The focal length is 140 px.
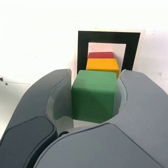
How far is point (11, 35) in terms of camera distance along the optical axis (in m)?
0.246

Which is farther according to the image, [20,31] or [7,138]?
[20,31]

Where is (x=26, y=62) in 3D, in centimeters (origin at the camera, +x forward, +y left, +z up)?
(26.9, 11.2, 4.3)

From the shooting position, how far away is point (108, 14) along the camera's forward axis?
221 millimetres

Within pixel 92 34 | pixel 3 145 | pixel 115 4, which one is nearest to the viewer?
pixel 3 145

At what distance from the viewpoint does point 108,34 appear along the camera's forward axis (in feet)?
0.771

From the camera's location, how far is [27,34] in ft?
0.797

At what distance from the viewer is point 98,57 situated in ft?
0.751

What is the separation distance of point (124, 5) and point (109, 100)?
16.2 centimetres

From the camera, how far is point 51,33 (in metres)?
0.240

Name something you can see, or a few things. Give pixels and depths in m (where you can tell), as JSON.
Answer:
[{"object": "green cube", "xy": [93, 95], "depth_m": 0.123}, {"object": "yellow cube", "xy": [102, 64]}, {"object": "red cube", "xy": [100, 55], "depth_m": 0.239}]

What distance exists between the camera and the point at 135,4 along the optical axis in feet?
0.700

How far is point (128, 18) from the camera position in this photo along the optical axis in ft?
0.729

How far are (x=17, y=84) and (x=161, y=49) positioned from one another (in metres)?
0.278

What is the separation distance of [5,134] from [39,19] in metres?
0.214

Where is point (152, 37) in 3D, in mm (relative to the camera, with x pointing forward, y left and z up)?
(233, -105, 73)

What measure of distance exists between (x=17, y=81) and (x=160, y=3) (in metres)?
0.281

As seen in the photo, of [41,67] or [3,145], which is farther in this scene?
[41,67]
